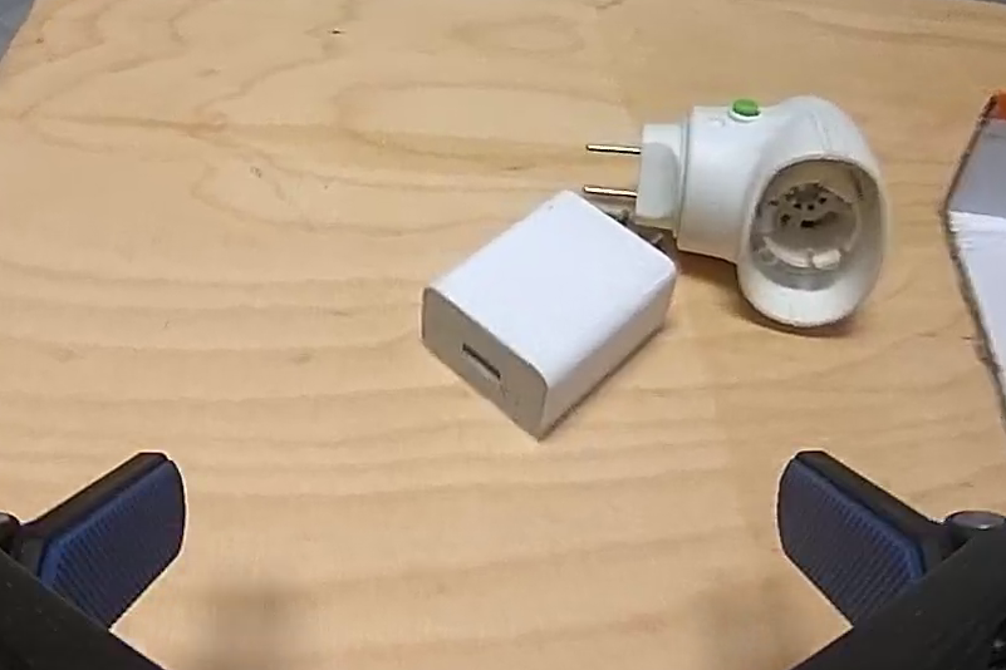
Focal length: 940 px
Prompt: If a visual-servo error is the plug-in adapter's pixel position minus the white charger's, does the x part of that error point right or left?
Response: Right.

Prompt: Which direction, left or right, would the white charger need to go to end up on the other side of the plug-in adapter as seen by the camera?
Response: Right.

